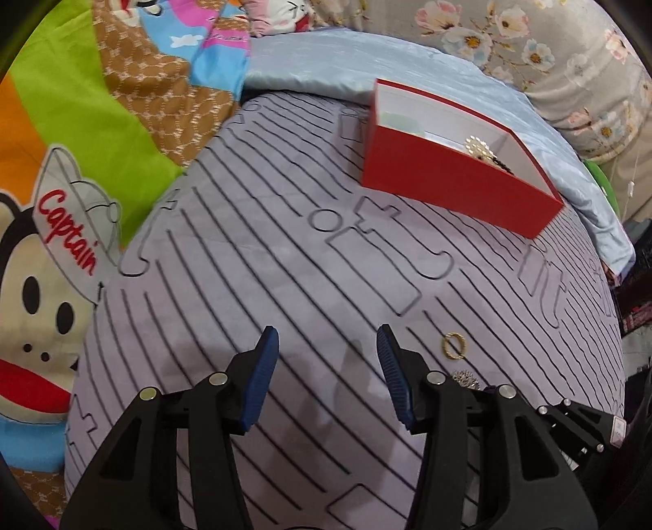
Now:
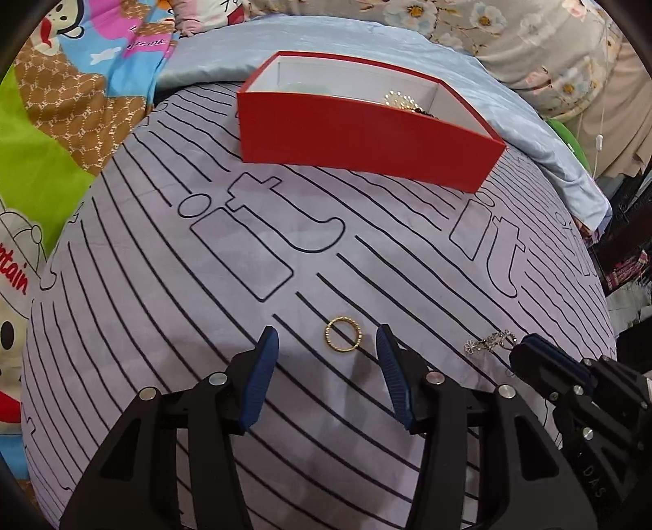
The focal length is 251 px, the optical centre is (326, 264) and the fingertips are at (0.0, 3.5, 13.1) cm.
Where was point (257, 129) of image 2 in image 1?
[382, 160]
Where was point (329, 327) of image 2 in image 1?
[445, 340]
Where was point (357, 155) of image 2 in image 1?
[457, 199]
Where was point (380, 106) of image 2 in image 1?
[476, 159]
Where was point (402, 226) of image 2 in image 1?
[488, 264]
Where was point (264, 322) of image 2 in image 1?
[398, 332]
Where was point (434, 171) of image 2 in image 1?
[508, 218]
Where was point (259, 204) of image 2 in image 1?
[386, 230]
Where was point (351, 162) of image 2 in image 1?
[450, 203]
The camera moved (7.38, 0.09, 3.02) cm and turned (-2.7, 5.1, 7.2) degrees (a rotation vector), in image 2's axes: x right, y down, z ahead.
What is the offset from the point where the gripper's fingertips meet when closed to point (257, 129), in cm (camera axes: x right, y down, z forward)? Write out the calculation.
In image 1: (382, 160)
Lens distortion: too large to triangulate
Depth ≈ 16.6 cm
Right of the camera ≈ -5.2 cm
Down from the camera ≈ -10.3 cm
Offset = (right, down, depth) − fingertips = (-5.2, -10.3, 16.6) − (0.0, 3.5, 13.1) = (-5.2, -13.8, 3.5) cm
Would the fingertips close on that exact spot? no
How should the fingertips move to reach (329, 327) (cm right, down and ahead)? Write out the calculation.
In image 1: (445, 340)
Lens distortion: too large to triangulate
Depth ≈ 13.6 cm
Right of the camera = (x − centre x) × depth / focal length = (329 − 326) × 13.6 / 251 = 0.2 cm
Down from the camera = (y − centre y) × depth / focal length = (327 − 264) × 13.6 / 251 = 3.4 cm
Offset = (right, down, depth) − fingertips = (0.2, 3.4, 13.6) − (0.0, 3.5, 13.1) = (0.2, -0.1, 0.5) cm
Would the fingertips close on that exact spot? maybe
